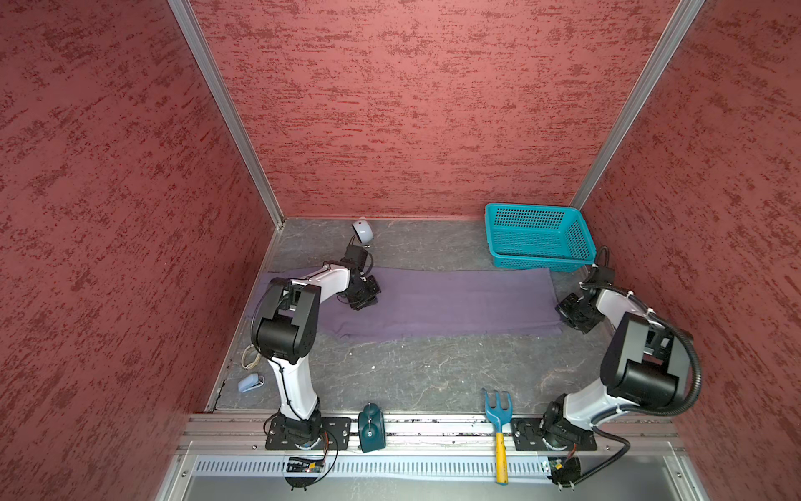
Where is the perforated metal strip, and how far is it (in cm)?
(254, 466), 71.5 cm
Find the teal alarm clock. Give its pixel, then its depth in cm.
(371, 423), 70.2 cm
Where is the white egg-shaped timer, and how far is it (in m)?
(362, 228), 1.095 m
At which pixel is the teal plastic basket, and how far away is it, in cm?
(551, 238), 117.9 cm
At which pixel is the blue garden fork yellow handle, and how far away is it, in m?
(499, 415), 0.765 m
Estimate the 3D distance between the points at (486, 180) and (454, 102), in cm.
32.7
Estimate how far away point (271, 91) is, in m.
0.878
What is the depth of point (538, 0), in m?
0.713
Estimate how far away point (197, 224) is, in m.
0.800
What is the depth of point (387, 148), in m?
1.014
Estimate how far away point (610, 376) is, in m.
0.487
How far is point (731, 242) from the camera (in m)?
0.636
